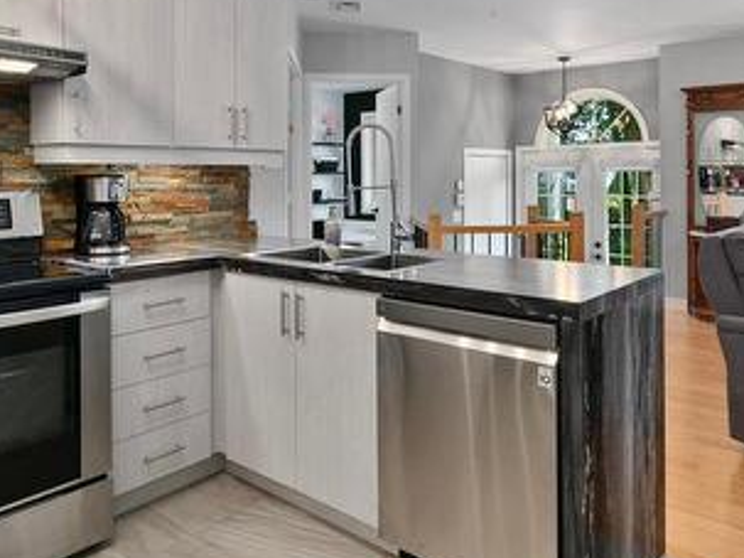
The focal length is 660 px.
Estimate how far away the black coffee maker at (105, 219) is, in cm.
278.7
